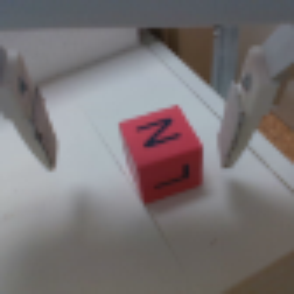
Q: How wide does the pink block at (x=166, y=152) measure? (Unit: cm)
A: Around 3.6 cm, I'd say.
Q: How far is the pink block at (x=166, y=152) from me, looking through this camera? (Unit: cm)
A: I'd say 17.8 cm.
